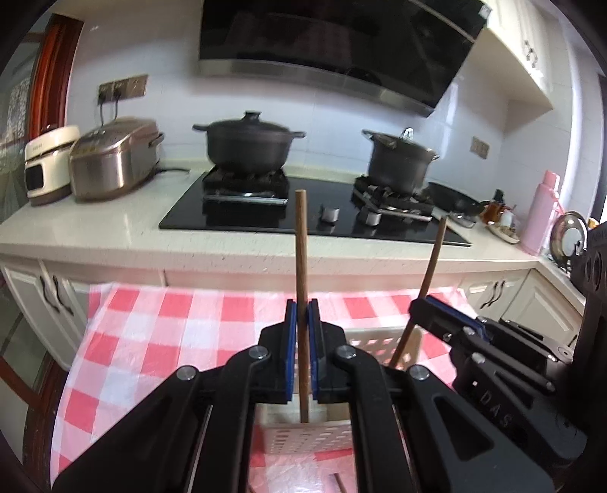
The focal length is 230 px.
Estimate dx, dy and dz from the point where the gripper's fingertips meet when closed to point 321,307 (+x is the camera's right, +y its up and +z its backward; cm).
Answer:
(3.4, -7.1, -28.8)

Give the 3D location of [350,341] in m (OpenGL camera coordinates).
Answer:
(0.042, -0.080, -0.191)

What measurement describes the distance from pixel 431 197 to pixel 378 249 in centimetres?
70.2

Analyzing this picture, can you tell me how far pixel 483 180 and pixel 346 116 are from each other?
3.202 ft

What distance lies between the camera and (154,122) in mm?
563

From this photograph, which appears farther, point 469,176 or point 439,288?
point 469,176

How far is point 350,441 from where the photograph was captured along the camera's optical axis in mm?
167

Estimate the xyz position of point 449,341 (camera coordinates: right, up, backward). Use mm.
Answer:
(82, -52, -105)

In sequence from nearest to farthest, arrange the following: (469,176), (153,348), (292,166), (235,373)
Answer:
(235,373) → (153,348) → (292,166) → (469,176)

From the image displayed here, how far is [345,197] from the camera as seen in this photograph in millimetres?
701

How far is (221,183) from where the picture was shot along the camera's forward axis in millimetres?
520

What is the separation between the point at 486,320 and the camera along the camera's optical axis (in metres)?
0.117

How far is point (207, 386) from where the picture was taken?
6.7cm

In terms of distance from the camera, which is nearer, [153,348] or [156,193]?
[153,348]

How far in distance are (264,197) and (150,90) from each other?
0.696 m

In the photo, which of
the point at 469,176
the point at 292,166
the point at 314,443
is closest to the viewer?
the point at 314,443

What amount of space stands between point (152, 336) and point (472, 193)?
1565mm

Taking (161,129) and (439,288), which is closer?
(439,288)

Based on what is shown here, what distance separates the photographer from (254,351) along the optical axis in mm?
80

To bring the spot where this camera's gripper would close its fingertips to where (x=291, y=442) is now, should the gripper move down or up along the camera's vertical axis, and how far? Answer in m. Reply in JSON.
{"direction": "down", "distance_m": 0.127}

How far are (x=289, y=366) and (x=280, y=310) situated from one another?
1.086ft

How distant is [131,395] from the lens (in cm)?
19.8

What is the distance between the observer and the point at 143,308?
332 millimetres

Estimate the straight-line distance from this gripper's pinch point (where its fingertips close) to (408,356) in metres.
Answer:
0.139

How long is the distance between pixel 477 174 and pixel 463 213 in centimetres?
49.9

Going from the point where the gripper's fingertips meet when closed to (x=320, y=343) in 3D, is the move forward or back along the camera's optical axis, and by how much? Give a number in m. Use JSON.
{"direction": "back", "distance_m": 0.045}

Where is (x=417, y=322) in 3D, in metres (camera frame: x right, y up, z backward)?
(0.076, -0.049, -0.138)
